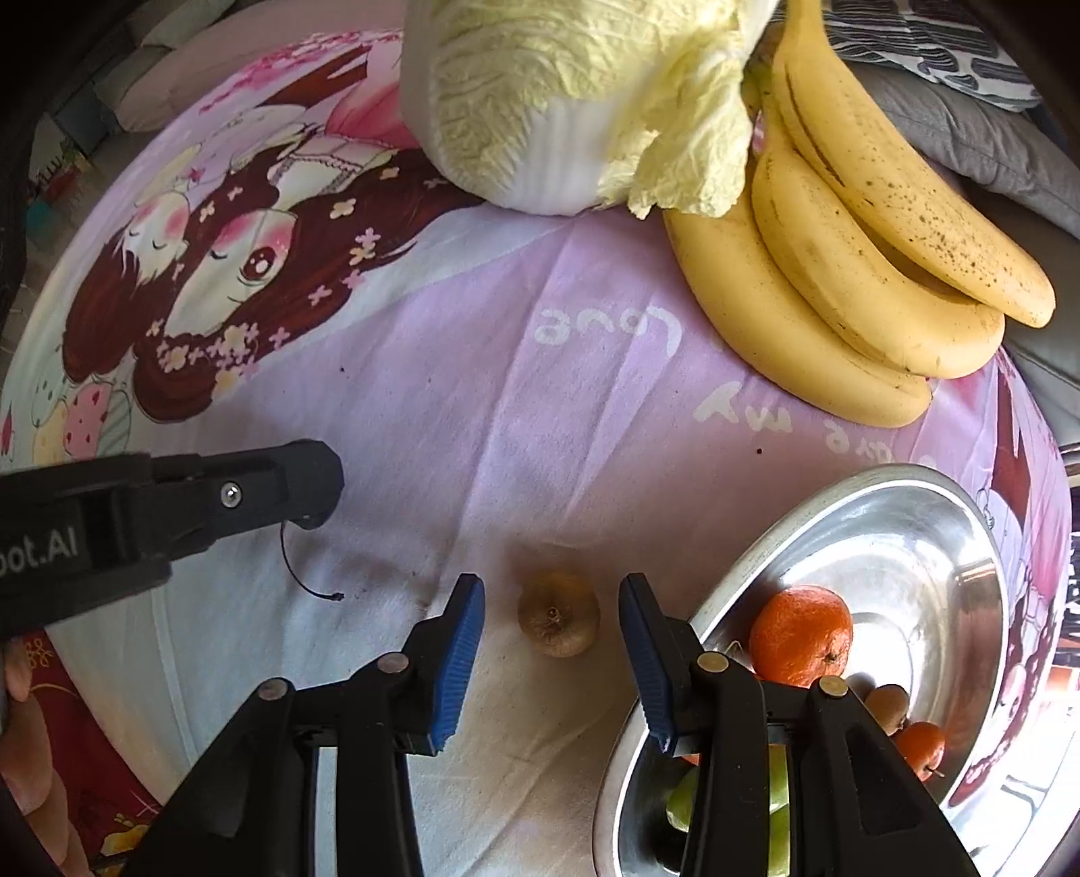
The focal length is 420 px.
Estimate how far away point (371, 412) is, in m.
0.138
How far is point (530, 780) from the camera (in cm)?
12.1
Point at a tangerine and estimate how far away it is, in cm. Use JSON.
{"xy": [800, 637], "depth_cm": 10.7}
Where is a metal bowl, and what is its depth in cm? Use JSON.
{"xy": [898, 540], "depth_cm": 13.5}
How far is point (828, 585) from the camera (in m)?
0.136
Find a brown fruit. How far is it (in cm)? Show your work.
Location: (557, 607)
Opposite edges: (529, 639), (591, 589)
Apparent size = √((591 - 529)² + (639 - 589)²) = 80 px
Real size ≈ 2.5 cm
Depth = focal length × real size / apparent size = 420 × 2.5 / 80 = 13.1 cm
